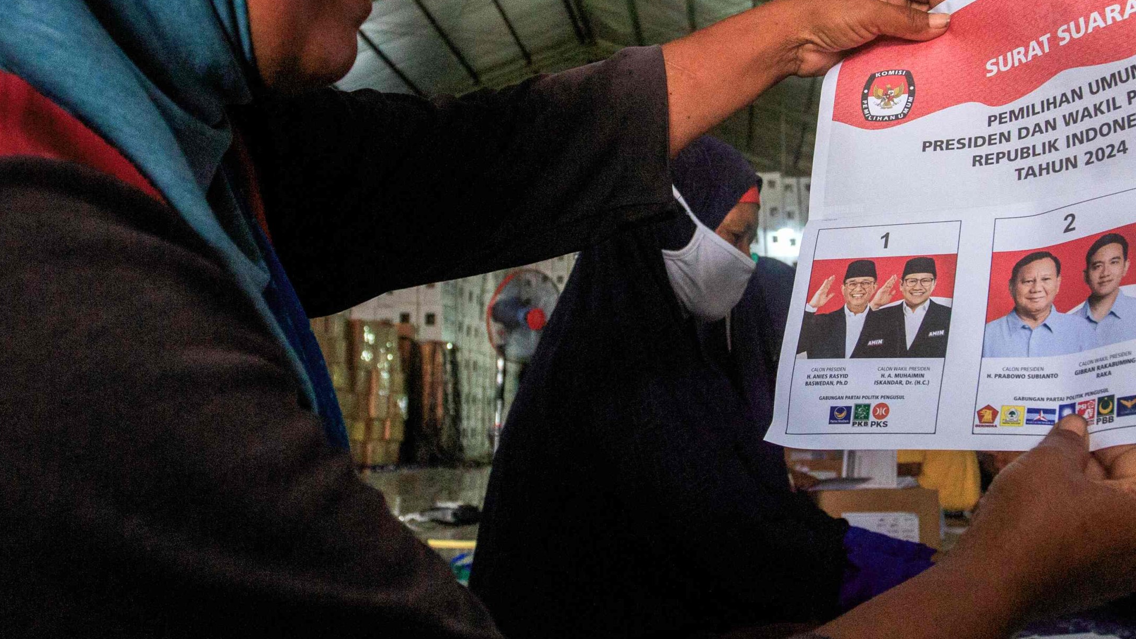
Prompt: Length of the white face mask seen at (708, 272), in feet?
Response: 0.6

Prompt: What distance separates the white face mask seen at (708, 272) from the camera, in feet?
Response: 5.6

